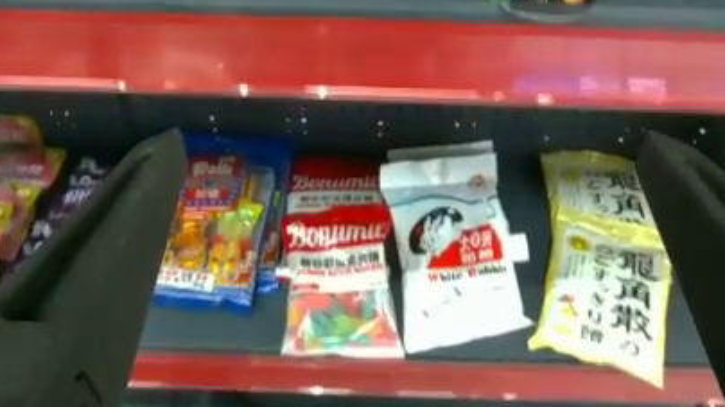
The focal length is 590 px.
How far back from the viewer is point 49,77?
0.301 metres

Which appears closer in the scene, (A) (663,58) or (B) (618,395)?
(A) (663,58)

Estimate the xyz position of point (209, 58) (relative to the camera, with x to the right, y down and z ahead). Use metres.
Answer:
(-0.077, -0.073, 0.295)

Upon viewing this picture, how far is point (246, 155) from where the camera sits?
0.742 m

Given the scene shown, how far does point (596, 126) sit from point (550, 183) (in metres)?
0.098

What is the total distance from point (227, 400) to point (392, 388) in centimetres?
44.6

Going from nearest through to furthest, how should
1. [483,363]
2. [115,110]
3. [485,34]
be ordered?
[485,34]
[483,363]
[115,110]

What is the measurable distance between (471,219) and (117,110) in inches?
18.31

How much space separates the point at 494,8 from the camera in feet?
0.950

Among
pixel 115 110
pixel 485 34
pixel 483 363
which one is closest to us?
pixel 485 34

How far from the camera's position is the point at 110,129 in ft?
2.530

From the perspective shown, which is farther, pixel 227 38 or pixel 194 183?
pixel 194 183

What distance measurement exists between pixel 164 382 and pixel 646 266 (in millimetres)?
540

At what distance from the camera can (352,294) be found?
63.4cm

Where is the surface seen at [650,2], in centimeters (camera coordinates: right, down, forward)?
(14.3, -10.0, 28.8)

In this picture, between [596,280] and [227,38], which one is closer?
[227,38]

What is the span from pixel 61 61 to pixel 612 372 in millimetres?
569

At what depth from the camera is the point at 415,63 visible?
293mm

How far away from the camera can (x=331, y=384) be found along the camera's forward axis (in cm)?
62.4

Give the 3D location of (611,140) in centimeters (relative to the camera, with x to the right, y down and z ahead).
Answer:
(32.3, -8.1, 76.2)

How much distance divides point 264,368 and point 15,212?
0.352 metres

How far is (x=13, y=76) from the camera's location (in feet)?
0.989

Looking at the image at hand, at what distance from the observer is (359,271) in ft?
2.094
